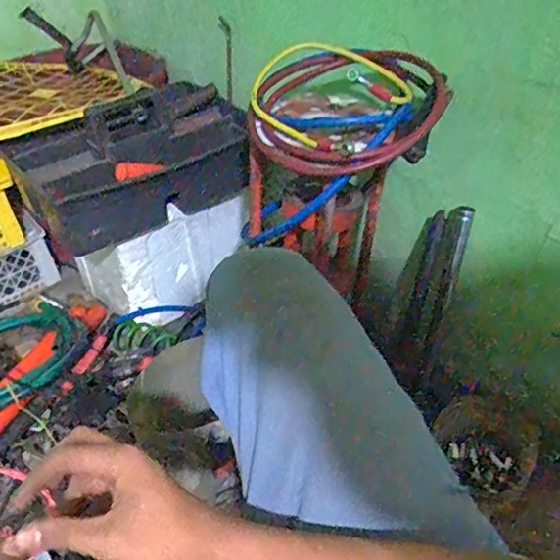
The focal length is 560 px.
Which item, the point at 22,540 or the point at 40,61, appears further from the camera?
the point at 40,61

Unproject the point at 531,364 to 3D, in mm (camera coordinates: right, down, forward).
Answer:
(380, 128, 848)

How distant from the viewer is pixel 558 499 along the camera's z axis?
0.85 meters

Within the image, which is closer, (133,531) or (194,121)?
(133,531)

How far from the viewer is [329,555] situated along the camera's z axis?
37.8cm

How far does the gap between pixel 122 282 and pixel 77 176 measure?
0.658 ft

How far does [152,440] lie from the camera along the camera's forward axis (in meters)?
0.78

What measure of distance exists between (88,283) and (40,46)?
1.817 ft

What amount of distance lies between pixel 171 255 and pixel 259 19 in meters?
0.44

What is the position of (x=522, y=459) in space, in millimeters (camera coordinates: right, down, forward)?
(377, 280, 871)

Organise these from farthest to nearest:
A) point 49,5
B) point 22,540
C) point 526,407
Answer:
1. point 49,5
2. point 526,407
3. point 22,540

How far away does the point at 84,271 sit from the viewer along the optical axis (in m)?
1.14

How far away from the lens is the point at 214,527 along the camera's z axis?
38.9 centimetres

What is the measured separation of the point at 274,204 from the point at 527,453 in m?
0.55

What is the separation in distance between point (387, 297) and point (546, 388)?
27.3cm

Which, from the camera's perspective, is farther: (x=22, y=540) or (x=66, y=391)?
(x=66, y=391)

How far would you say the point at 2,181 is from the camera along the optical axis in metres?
1.03

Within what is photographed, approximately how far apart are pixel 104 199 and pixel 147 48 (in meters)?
0.43

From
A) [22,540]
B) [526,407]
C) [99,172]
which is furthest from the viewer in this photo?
[99,172]

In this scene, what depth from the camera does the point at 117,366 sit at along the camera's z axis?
101.0cm

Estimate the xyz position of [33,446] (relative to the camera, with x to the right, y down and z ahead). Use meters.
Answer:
(-0.375, 0.254, 0.853)

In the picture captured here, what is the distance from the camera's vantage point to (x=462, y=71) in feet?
2.51

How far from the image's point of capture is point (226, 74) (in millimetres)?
1041
